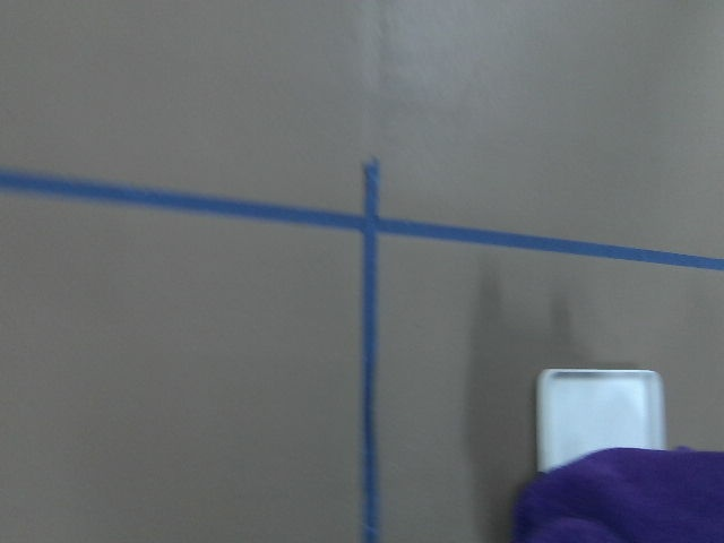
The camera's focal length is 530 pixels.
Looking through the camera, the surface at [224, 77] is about 29.5 cm away.
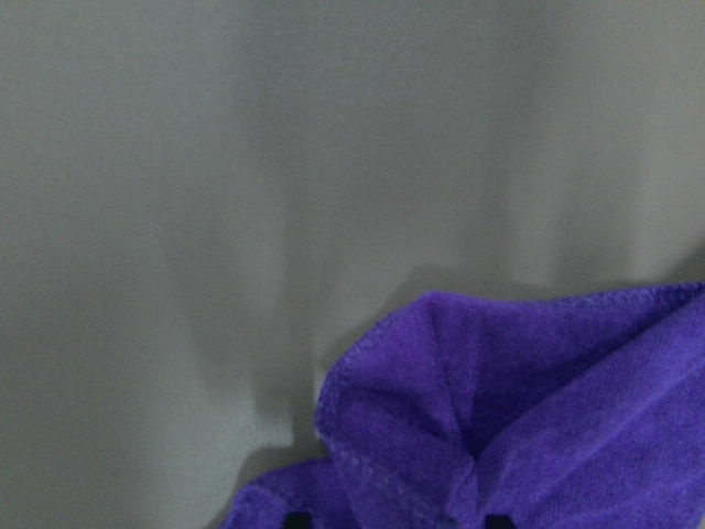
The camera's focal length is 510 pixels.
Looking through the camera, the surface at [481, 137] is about 15.6 cm away.
